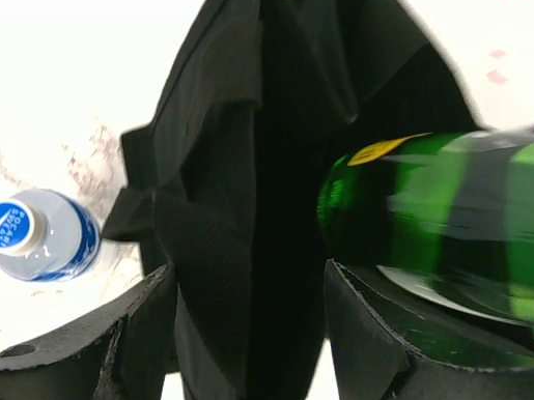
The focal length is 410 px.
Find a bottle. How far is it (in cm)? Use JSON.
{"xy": [472, 213], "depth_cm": 13.1}
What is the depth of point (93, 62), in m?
0.44
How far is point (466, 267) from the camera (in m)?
0.13
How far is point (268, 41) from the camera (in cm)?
17.0
